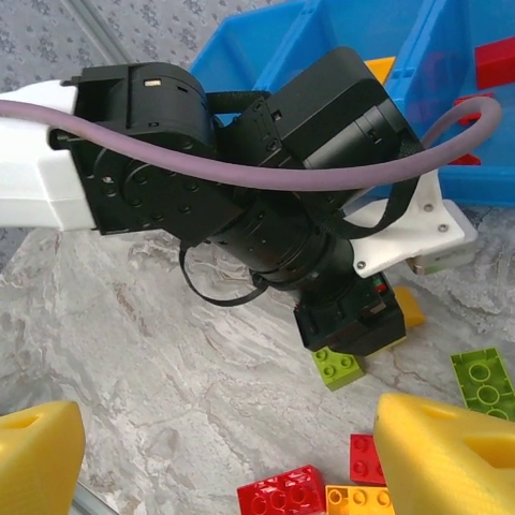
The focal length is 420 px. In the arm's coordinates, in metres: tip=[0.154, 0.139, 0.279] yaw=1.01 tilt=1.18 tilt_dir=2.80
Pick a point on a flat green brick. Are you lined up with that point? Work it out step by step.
Flat green brick: pixel (486, 384)
Spot straight below the gripper: below the picture
Gap right in the picture ≈ 0.071 m
Gap up in the picture ≈ 0.081 m
Picture right, in the arm's axes = (cos(yaw), sin(yaw)) = (cos(1.01), sin(1.01)) = (0.532, 0.847)
Picture up, in the arm's axes = (-sin(yaw), cos(yaw)) = (-0.847, 0.532)
Move = gap right × picture right + gap up × picture up = 0.071 × (0.532, 0.847) + 0.081 × (-0.847, 0.532) = (-0.031, 0.103) m
New position = tip + move = (0.154, 0.139) + (-0.031, 0.103) = (0.123, 0.242) m
Length of the move = √((-0.031)² + 0.103²) = 0.108 m
Lined up (within 0.02 m)? 0.108 ≥ 0.02, so no
